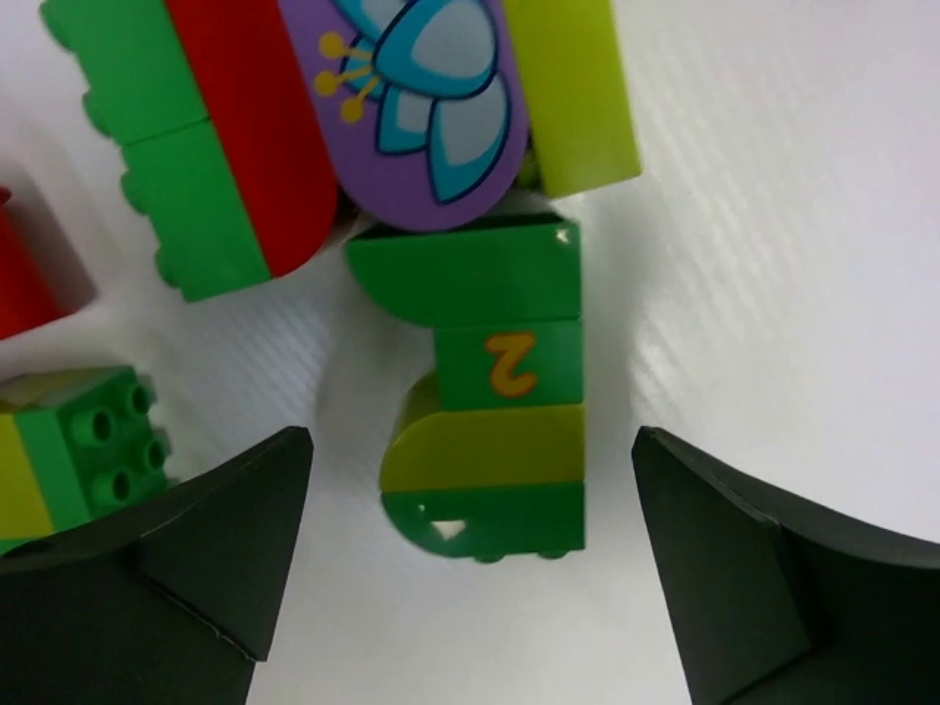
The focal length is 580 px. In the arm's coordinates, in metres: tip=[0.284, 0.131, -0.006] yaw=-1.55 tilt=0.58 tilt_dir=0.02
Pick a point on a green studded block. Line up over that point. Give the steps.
Green studded block: pixel (81, 441)
Where the gripper would land: (469, 443)
Error right in the picture ≈ -0.089 m
Error up in the picture ≈ 0.009 m
Picture right, in the arm's axes = (cos(yaw), sin(yaw)) = (cos(-1.55), sin(-1.55)) = (0.021, -1.000)
Picture up, in the arm's axes = (-sin(yaw), cos(yaw)) = (1.000, 0.021)
Move = error right × picture right + error up × picture up = -0.089 × (0.021, -1.000) + 0.009 × (1.000, 0.021) = (0.007, 0.089) m
New position = tip + move = (0.284, 0.131) + (0.007, 0.089) = (0.291, 0.220) m
Distance to move = √(0.007² + 0.089²) = 0.089 m
Lined up before moving (within 0.02 m)? 0.089 ≥ 0.02, so no
